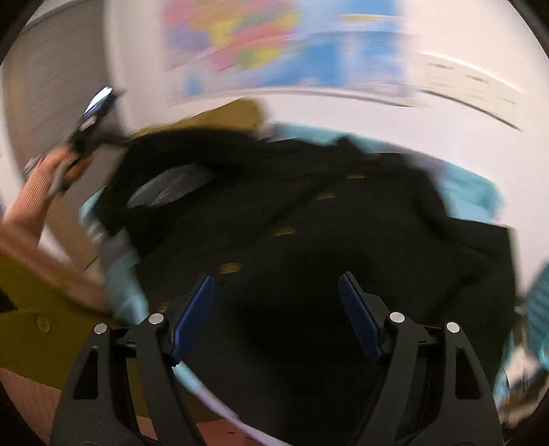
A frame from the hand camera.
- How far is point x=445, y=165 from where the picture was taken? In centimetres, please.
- The camera is 33.2cm from point x=445, y=165.
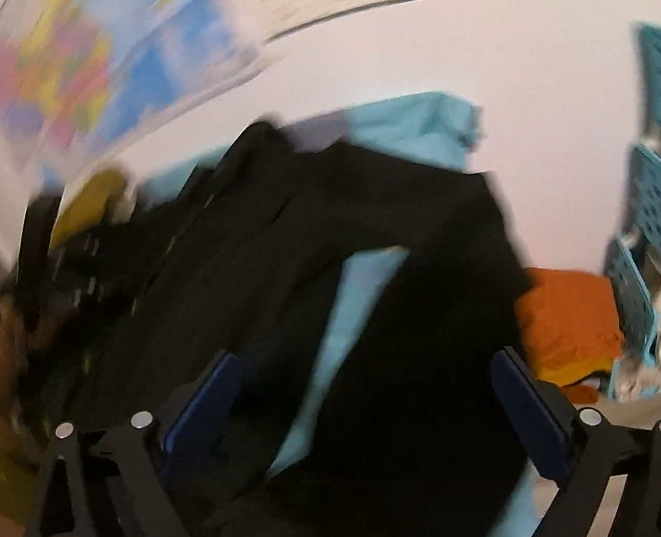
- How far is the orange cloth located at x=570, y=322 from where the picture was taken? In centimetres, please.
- The camera is 49.9cm from the orange cloth located at x=570, y=322.
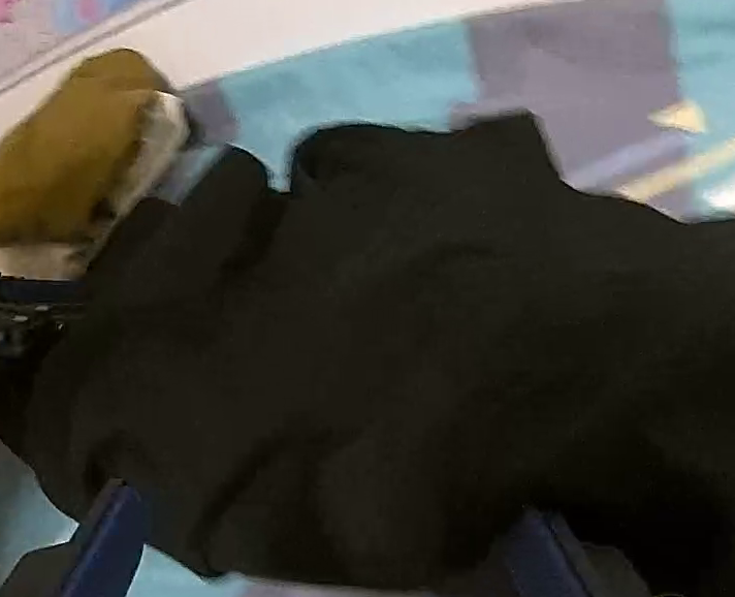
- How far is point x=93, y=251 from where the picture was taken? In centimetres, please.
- The camera is 48.2cm from point x=93, y=251.
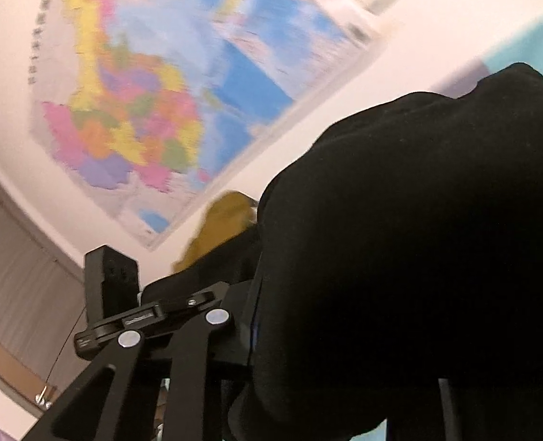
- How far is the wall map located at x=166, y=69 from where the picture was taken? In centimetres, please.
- The camera is 45.2cm from the wall map located at x=166, y=69.
